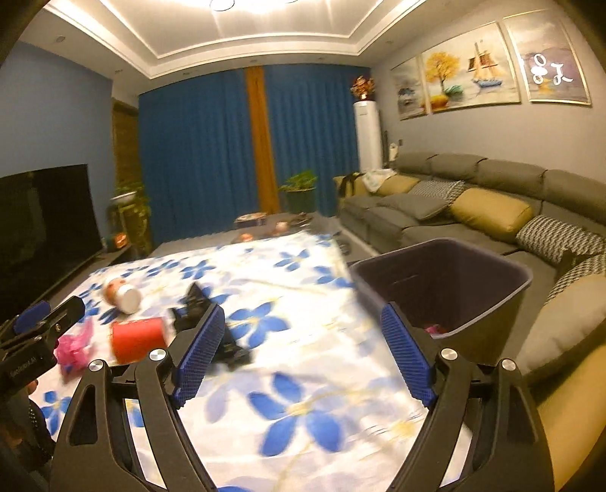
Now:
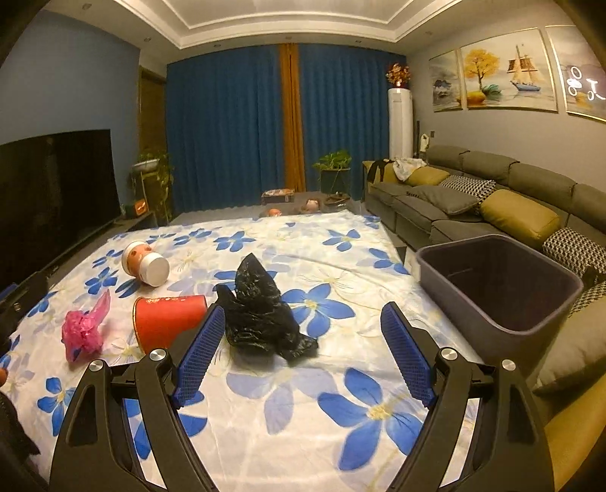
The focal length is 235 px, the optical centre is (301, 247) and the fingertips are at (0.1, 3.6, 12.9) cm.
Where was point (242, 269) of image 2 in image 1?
[188, 294]
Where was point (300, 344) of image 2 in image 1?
[236, 353]
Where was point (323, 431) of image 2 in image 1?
[250, 422]
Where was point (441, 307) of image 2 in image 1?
[375, 316]
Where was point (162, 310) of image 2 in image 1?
[130, 331]
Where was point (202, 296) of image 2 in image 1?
[160, 318]
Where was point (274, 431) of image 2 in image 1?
[211, 421]
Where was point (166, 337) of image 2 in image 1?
[134, 352]
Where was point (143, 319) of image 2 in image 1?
[116, 338]
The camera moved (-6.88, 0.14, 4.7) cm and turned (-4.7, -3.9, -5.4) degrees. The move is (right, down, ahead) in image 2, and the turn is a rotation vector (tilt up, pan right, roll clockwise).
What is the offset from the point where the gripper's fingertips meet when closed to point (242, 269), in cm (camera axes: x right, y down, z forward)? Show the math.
Match in image 1: (188, 294)
Lens distortion: too large to triangulate
Depth by eye ≈ 24.9 cm
Right of the camera ≈ -6.4 cm
Down from the camera ≈ 2.3 cm
From the fingertips = (right, down, depth) − fingertips = (-6.4, 2.3, 24.9) − (0.1, 3.6, 12.9) = (-6.5, -1.3, 12.0) cm
Between the fingers? no
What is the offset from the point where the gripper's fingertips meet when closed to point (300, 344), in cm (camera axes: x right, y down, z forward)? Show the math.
Match in image 1: (236, 353)
Lens distortion: too large to triangulate
Depth by eye ≈ 22.6 cm
Right of the camera ≈ -0.1 cm
Down from the camera ≈ 9.8 cm
From the fingertips = (right, down, depth) − fingertips = (-0.1, 9.8, 22.6) − (0.1, 3.6, 12.9) = (-0.2, 6.2, 9.7) cm
Between the fingers? no
